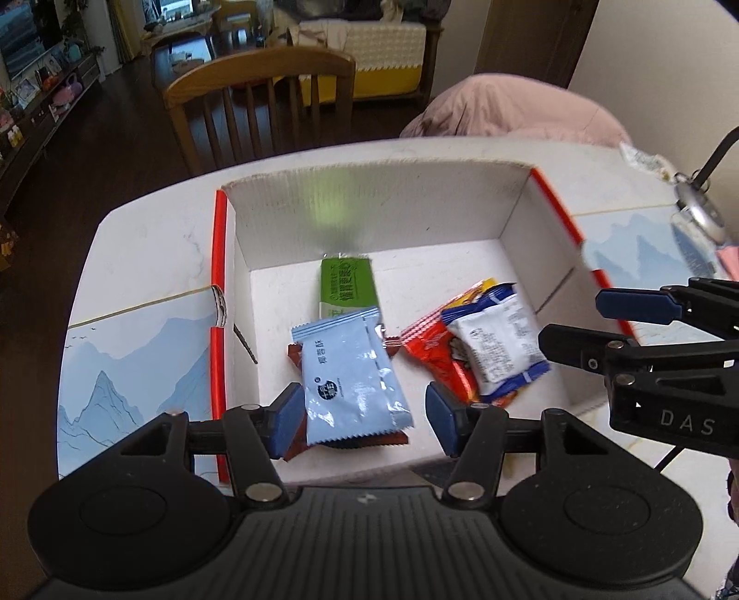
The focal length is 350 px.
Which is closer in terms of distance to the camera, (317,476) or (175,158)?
(317,476)

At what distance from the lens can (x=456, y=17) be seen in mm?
1404

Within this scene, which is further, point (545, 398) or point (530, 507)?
point (545, 398)

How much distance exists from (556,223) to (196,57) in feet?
11.843

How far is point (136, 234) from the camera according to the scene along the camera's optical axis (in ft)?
1.157

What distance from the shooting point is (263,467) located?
69 mm

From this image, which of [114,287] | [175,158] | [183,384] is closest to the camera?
[183,384]

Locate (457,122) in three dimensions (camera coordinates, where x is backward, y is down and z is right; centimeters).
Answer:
(-65.8, -40.4, 20.0)

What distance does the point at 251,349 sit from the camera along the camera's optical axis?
0.863 feet

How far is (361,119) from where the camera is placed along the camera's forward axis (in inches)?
68.51

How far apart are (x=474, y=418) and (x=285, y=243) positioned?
9.94 inches

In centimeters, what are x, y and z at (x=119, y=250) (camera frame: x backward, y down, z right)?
(-33.9, -6.9, -29.8)

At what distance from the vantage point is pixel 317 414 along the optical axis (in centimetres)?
19.4

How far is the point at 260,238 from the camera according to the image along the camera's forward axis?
0.297 metres

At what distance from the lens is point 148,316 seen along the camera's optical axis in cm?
29.9

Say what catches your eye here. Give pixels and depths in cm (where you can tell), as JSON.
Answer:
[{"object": "lamp", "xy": [698, 203]}, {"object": "green bar", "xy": [347, 289], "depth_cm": 27.9}, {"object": "small wrapper", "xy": [642, 159], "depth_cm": 54.6}, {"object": "light blue packet", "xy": [351, 374], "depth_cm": 20.4}]

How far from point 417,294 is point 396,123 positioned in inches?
68.84

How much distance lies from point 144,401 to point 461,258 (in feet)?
1.127
